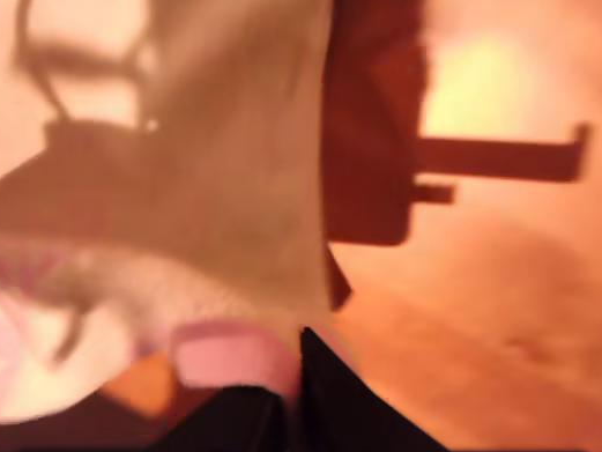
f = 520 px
Input: Range to the spot at pixel column 138, row 184?
Output: 20.7 cm
Input: What's the distance between the spot at pixel column 138, row 184 and the spot at pixel column 335, row 397?
Output: 14.1 cm
Input: Can you tell me whether the spot at pixel column 335, row 397 or the spot at pixel column 267, row 152 is closer to the camera?
Output: The spot at pixel column 335, row 397
Input: Who's closer to the camera, the spot at pixel column 587, row 65 or the spot at pixel column 461, row 420?
Output: The spot at pixel column 587, row 65
Input: I'm wondering how far the spot at pixel column 369, row 217 is from the spot at pixel column 587, row 65.
Output: 8.6 cm
Input: What's the camera depth reading for the spot at pixel column 533, row 110?
Output: 17.7 cm
Input: What is the depth value of the spot at pixel column 369, row 217?
Output: 20.0 cm
